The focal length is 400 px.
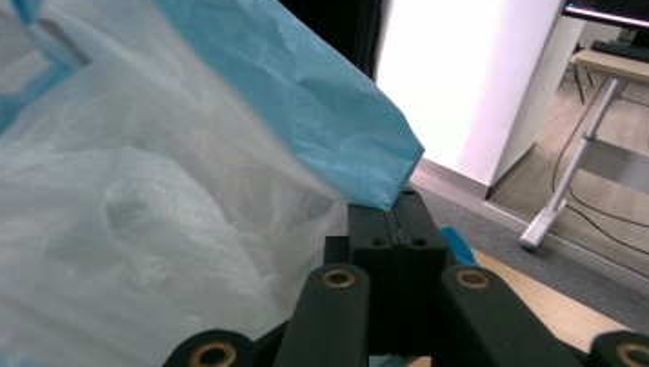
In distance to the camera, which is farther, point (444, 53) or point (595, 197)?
point (595, 197)

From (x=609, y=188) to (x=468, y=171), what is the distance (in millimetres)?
895

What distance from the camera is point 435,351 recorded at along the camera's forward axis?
0.247 ft

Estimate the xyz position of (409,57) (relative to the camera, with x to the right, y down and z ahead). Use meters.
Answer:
(0.392, -0.576, 1.794)

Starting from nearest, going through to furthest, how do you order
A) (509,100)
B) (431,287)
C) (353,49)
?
(431,287) < (353,49) < (509,100)

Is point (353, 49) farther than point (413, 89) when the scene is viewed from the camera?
No

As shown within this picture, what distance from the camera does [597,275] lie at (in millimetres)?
1442

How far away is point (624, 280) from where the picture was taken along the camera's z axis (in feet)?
4.71

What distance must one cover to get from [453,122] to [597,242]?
31.66 inches

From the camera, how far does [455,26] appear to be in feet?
5.33

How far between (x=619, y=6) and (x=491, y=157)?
0.71m

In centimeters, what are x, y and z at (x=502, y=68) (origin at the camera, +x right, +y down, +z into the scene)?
(73.2, -47.4, 158.7)

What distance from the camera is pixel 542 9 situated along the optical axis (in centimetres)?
143.4

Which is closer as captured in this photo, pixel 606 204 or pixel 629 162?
pixel 629 162

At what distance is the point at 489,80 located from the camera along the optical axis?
5.357 feet

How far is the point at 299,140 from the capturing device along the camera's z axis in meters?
0.12

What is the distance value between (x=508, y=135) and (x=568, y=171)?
11.43 inches

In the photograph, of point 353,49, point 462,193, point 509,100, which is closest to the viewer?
point 353,49

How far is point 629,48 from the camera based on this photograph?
133.0 centimetres

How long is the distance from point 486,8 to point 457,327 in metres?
1.75

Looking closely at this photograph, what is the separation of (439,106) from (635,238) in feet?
3.46

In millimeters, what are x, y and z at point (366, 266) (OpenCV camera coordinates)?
(9, 17, 80)

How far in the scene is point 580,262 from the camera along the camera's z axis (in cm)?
149.8
